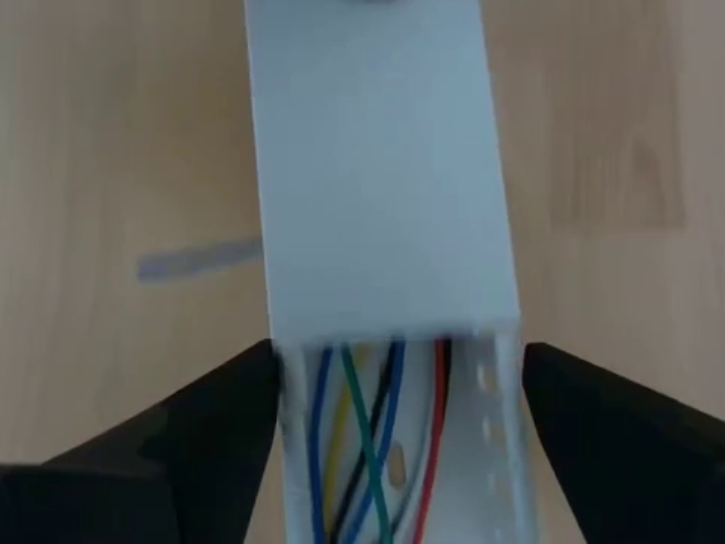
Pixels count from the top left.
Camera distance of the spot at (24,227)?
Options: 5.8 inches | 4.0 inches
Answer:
5.8 inches
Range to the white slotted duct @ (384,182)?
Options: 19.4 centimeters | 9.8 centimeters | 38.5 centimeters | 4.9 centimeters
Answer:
9.8 centimeters
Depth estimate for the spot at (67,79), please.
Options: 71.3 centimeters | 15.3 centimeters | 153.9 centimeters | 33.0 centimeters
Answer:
15.3 centimeters
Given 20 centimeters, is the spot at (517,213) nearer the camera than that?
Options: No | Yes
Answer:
Yes
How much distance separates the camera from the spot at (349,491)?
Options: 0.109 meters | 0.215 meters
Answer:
0.109 meters
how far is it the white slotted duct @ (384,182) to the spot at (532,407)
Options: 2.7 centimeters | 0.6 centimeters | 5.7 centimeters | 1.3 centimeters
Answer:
5.7 centimeters
